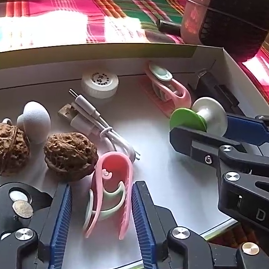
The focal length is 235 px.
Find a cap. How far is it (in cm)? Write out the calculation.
Location: (99, 85)
Opposite edges: (81, 84), (118, 84)
Apparent size = 118 - 81 = 37 px
Real size: about 2.6 cm
Depth = focal length * real size / apparent size = 235 * 2.6 / 37 = 16.5 cm
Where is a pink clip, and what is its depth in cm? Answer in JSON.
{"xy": [110, 194], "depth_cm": 12.2}
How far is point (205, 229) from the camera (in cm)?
13.0
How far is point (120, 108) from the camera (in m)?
0.178
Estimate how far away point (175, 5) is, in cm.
35.6
